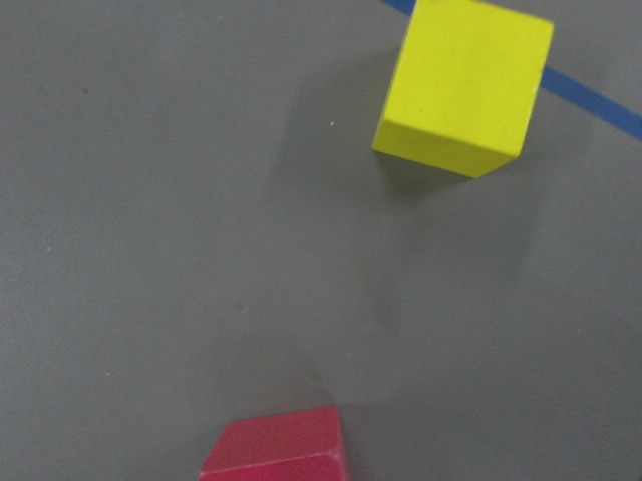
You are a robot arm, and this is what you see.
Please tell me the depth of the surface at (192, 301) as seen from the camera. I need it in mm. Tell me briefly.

207 mm, roughly.

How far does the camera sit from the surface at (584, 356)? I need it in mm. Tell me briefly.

Roughly 197 mm.

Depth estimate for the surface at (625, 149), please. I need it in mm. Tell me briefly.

Maybe 197 mm.

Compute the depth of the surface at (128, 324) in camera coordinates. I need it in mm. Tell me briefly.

About 209 mm.

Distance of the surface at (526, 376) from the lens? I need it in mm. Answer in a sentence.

That's 198 mm.

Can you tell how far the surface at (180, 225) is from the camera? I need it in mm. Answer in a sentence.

The surface at (180, 225) sits about 208 mm away.

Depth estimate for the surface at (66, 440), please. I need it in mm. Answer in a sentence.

It's about 210 mm away.

